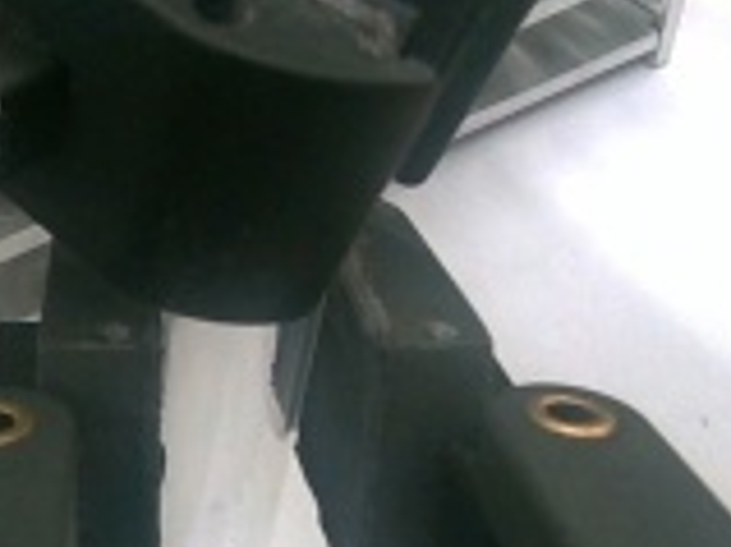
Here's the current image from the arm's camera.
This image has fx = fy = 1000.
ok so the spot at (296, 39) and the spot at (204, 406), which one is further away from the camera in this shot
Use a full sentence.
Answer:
Depth comparison of the spot at (296, 39) and the spot at (204, 406): the farther is the spot at (204, 406).
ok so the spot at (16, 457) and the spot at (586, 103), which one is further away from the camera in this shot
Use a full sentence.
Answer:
Depth comparison of the spot at (16, 457) and the spot at (586, 103): the farther is the spot at (586, 103).
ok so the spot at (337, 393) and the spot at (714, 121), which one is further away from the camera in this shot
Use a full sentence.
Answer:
Depth comparison of the spot at (337, 393) and the spot at (714, 121): the farther is the spot at (714, 121).
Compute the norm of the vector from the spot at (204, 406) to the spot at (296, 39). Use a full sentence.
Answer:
The spot at (296, 39) lies at a distance from the spot at (204, 406) of about 3.6 centimeters.
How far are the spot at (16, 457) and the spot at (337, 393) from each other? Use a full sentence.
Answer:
The distance from the spot at (16, 457) to the spot at (337, 393) is 3.0 centimeters.
